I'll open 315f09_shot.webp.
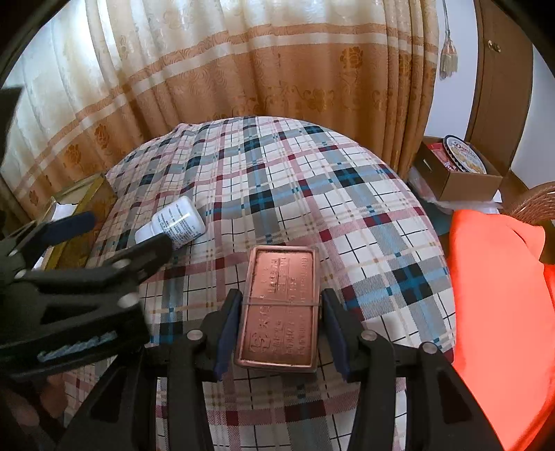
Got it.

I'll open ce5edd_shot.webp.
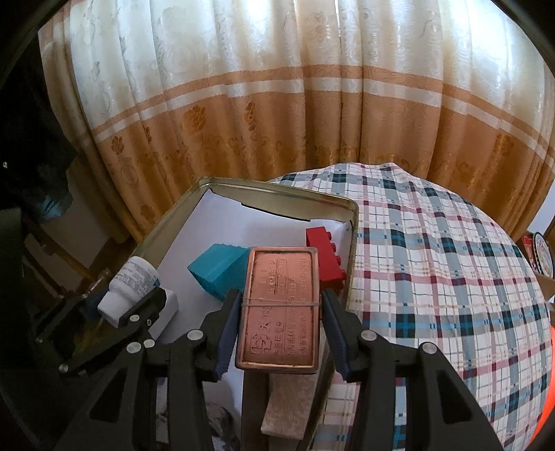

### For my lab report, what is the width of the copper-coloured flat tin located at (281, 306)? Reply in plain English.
About 1.6 in, judging by the image.

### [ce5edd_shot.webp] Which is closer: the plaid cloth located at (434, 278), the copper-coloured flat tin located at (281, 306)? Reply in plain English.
The copper-coloured flat tin sits closer.

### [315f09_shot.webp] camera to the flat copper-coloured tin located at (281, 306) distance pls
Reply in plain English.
Close to 4.3 in.

